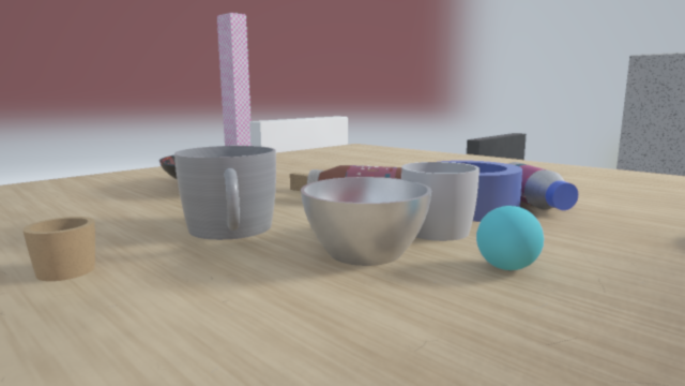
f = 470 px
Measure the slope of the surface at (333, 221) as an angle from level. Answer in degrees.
around 76°
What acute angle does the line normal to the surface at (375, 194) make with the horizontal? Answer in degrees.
around 14°
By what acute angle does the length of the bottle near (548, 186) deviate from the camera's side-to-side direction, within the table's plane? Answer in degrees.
around 80°
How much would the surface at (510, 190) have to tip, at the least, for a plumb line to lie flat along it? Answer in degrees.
around 0°
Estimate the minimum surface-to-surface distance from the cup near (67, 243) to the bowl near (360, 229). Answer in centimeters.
around 15.6 cm
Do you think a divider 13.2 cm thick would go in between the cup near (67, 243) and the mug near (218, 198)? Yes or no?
no
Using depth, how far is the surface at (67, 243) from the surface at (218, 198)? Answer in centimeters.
around 12.2 cm
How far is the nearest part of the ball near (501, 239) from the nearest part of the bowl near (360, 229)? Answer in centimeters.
around 4.0 cm
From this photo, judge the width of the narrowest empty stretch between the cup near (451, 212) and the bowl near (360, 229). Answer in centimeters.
around 0.6 cm
